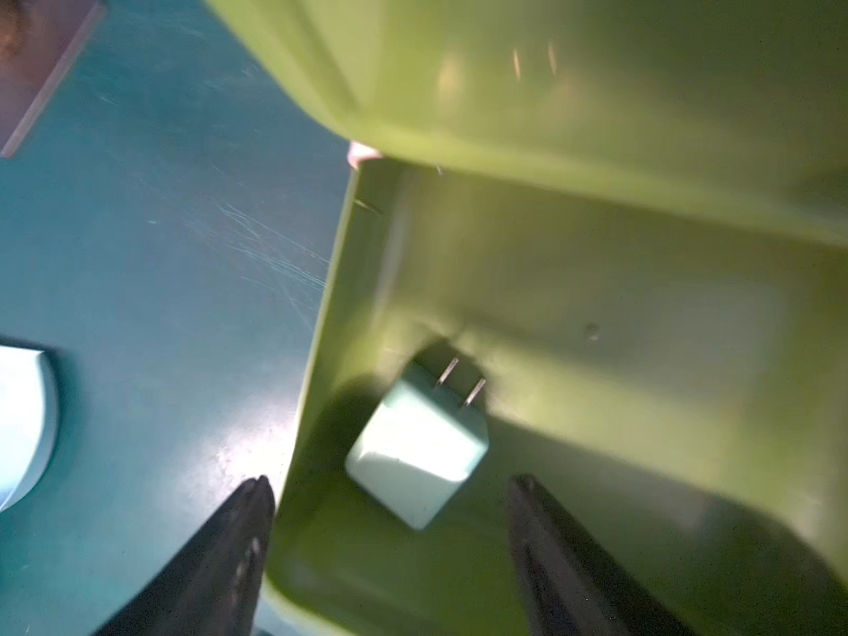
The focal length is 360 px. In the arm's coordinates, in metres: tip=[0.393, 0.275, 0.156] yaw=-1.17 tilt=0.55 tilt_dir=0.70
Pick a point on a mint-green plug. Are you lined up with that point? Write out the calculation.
Mint-green plug: at (416, 445)
Where the gripper would land: (413, 451)
Offset right in the image ≈ 0.001 m
Offset up in the image ≈ 0.003 m
Image right, in the arm's axes = (cos(yaw), sin(yaw)) = (cos(-1.17), sin(-1.17)) = (0.390, -0.921)
Image up, in the arm's axes = (-sin(yaw), cos(yaw)) = (0.921, 0.390)
Move = offset right × image right + offset up × image up = 0.001 × (0.390, -0.921) + 0.003 × (0.921, 0.390) = (0.003, 0.000) m
Target = tip + move = (0.393, 0.275) + (0.003, 0.000) = (0.396, 0.275) m
Distance to move = √(0.003² + 0.000²) = 0.003 m
Lined up (within 0.02 m)? 0.003 < 0.02, so yes
